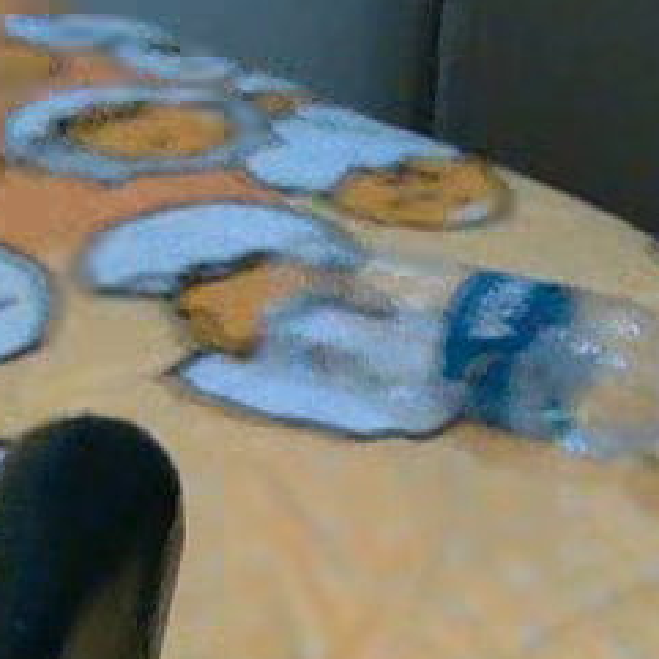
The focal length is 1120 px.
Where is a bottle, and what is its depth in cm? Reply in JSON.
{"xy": [548, 362], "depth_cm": 43.2}
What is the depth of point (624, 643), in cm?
35.8
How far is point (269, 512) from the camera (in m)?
0.390
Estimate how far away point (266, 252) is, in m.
0.572
